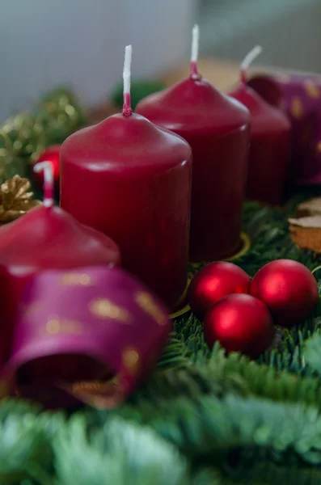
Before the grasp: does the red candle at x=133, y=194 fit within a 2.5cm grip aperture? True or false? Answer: False.
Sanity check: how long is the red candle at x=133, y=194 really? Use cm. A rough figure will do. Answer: 10cm.
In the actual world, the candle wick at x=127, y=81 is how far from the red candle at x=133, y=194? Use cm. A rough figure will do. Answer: 4cm.
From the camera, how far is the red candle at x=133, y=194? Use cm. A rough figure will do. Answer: 37cm.
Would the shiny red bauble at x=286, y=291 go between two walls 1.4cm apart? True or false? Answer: False.
